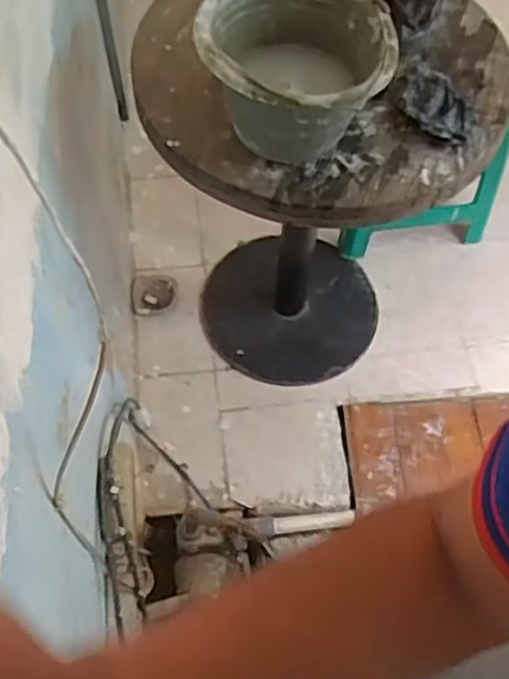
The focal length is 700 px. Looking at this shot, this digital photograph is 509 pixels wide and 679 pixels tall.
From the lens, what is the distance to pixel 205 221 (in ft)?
5.867

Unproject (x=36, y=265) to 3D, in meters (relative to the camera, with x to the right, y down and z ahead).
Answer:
(-0.252, -0.086, 0.817)

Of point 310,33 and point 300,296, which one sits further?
point 300,296

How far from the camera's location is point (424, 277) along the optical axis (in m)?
1.778

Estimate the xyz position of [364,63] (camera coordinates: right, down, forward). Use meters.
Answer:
(0.153, -0.382, 0.957)

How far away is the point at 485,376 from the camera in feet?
5.425

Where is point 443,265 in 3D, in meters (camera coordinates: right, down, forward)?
(0.487, -0.192, 1.793)

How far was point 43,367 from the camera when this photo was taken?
87.2 centimetres

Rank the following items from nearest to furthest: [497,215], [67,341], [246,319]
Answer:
1. [67,341]
2. [246,319]
3. [497,215]

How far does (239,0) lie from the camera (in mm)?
954

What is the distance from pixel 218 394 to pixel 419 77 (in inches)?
33.84

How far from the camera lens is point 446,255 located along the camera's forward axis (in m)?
1.798

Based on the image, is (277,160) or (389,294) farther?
(389,294)

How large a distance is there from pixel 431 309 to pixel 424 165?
79.9 centimetres

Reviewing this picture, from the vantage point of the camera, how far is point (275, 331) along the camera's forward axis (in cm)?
168.4

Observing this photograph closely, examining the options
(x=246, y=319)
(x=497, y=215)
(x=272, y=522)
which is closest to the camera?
(x=272, y=522)

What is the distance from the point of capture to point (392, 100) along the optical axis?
3.428 ft

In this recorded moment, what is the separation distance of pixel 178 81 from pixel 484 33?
19.58 inches

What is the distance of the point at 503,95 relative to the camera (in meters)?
1.047

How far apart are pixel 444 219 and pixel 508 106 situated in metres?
0.732

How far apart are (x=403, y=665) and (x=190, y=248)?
5.149 feet

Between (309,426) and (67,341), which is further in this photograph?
(309,426)

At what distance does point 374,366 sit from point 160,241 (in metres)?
0.651
